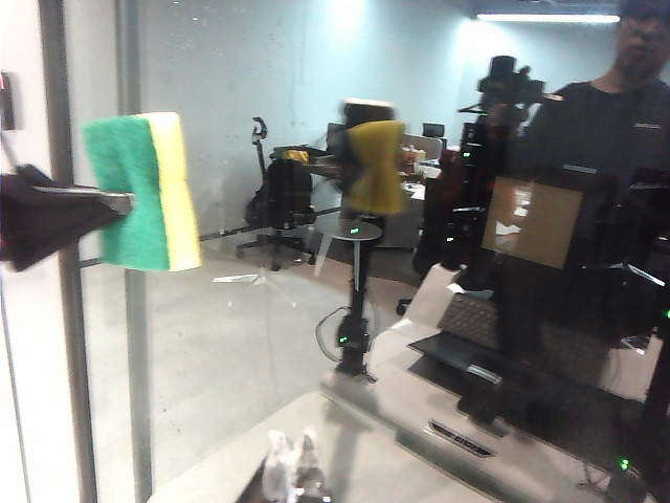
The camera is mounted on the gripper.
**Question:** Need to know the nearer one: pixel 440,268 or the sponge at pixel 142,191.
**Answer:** the sponge at pixel 142,191

